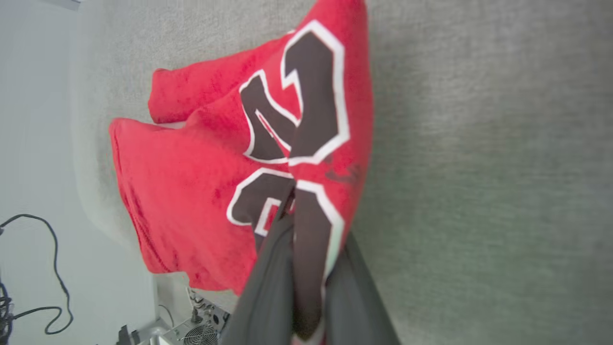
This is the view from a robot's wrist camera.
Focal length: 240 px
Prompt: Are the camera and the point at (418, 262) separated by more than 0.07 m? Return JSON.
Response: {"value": true}

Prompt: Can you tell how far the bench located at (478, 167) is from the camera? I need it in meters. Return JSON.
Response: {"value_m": 0.096}

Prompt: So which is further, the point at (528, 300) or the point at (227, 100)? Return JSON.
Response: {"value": "point at (227, 100)"}

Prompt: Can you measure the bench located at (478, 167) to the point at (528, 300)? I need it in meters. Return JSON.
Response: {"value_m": 0.060}

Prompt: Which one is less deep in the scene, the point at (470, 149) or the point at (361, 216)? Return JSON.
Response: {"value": "point at (470, 149)"}

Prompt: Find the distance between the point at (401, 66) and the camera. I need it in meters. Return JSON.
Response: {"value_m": 0.107}

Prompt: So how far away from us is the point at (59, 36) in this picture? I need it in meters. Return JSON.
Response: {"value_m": 0.685}

